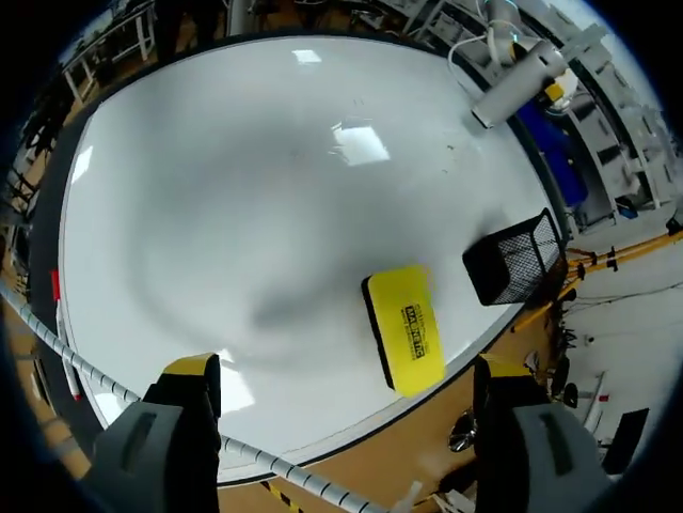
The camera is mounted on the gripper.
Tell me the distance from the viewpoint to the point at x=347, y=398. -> 172mm
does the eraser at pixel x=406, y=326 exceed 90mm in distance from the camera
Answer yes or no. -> yes
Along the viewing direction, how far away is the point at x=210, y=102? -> 188mm
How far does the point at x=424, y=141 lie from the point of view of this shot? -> 258mm
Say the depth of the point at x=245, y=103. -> 200mm
